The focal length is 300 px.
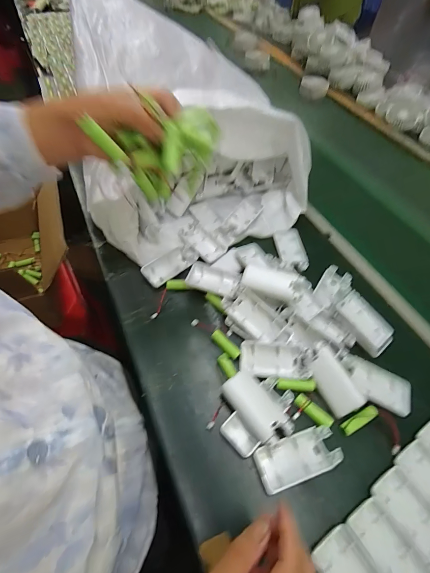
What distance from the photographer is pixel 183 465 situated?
1.182 ft

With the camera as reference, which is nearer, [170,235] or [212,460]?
[212,460]

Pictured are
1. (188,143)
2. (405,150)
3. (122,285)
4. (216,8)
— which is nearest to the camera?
(188,143)

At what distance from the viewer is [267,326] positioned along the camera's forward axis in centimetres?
44.6

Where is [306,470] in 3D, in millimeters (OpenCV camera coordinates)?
(105, 212, 351)

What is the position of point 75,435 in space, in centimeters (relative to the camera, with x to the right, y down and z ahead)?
(-10.5, 11.2, 22.9)

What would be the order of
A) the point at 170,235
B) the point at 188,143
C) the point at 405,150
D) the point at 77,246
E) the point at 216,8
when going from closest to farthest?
1. the point at 188,143
2. the point at 170,235
3. the point at 405,150
4. the point at 77,246
5. the point at 216,8

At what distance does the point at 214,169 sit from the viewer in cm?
60.0

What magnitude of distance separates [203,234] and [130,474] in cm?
38.8

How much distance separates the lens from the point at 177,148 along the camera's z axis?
0.318 metres

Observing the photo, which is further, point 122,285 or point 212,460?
point 122,285

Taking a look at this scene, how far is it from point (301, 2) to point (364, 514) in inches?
73.24

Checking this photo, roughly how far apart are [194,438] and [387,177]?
2.552 ft

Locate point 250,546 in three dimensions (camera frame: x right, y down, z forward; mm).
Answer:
(27, 201, 237)

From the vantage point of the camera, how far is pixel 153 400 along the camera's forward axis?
39.5 cm

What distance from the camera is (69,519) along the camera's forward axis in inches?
8.56

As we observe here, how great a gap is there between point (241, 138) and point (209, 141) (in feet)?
0.707

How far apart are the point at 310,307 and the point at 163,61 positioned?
1.802ft

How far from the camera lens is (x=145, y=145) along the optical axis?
32.3cm

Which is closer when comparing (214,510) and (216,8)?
(214,510)

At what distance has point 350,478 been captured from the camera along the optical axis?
1.147ft

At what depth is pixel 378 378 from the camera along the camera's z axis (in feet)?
1.321

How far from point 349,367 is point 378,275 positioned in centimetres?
20.6
